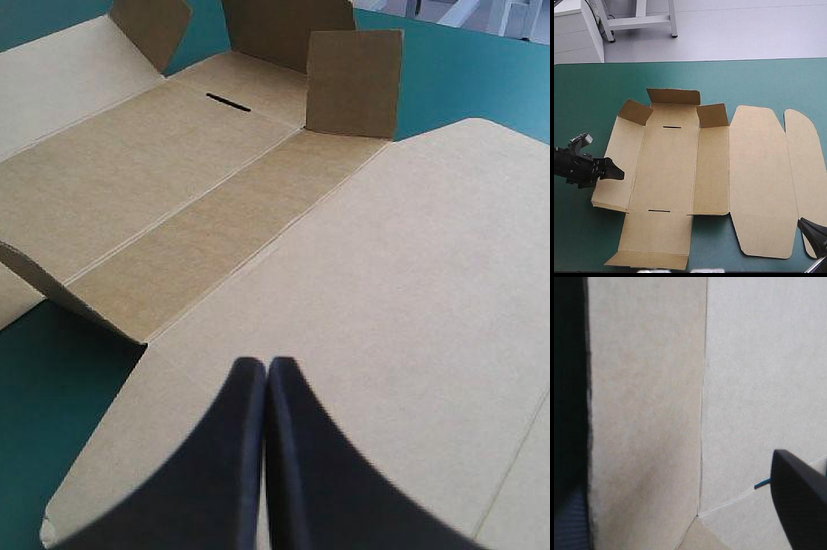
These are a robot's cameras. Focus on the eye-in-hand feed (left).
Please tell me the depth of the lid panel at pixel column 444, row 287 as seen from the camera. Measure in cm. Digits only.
37.2
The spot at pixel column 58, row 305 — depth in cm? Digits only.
35.6
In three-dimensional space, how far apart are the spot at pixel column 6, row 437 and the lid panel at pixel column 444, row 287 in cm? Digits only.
27.0
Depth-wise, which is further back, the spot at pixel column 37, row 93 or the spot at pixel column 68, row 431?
spot at pixel column 37, row 93
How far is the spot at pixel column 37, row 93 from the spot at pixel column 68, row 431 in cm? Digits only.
33.2
